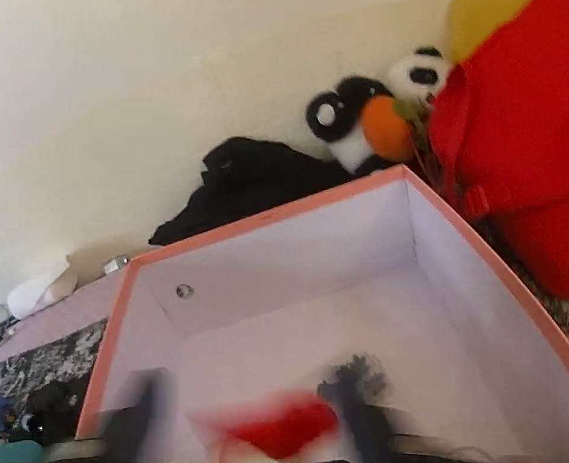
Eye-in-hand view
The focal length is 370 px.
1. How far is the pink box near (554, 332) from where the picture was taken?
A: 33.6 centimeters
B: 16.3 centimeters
B: 16.3 centimeters
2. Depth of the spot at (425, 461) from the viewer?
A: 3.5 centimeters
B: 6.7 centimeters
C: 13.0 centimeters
B: 6.7 centimeters
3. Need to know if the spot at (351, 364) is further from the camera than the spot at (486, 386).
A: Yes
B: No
A: Yes
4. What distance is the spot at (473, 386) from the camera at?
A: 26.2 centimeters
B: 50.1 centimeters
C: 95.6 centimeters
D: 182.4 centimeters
A: 26.2 centimeters
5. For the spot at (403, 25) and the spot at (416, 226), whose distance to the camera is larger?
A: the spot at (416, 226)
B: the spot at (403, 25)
B: the spot at (403, 25)
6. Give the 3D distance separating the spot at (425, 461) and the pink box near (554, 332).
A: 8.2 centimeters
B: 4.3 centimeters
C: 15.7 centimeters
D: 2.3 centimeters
C: 15.7 centimeters
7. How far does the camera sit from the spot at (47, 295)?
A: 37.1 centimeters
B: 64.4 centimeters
B: 64.4 centimeters
